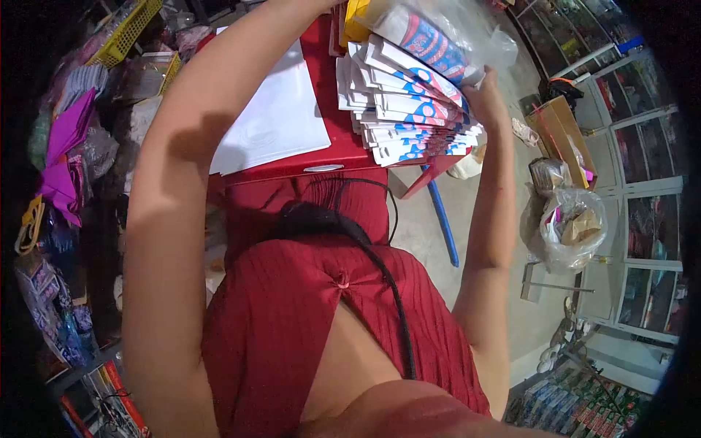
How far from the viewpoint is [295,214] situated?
451 mm

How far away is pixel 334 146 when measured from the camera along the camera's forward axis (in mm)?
380

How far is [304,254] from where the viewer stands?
0.222m

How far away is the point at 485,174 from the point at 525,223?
1.091 m

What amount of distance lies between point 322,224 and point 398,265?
0.241 meters

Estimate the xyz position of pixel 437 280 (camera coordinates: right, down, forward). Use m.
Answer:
(0.361, 0.233, 0.898)

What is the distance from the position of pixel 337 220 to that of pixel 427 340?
315 mm

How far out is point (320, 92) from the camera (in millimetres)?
377

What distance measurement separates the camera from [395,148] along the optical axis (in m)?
0.361

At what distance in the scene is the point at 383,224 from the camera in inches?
18.78

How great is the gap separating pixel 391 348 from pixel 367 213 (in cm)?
31.9

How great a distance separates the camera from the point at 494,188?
27.4 cm

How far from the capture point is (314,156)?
15.06 inches

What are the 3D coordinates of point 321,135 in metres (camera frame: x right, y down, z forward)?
(-0.056, -0.159, 0.374)

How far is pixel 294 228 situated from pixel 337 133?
0.207 meters

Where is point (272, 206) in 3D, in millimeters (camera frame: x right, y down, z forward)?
(-174, -41, 460)

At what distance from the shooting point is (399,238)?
0.892 metres
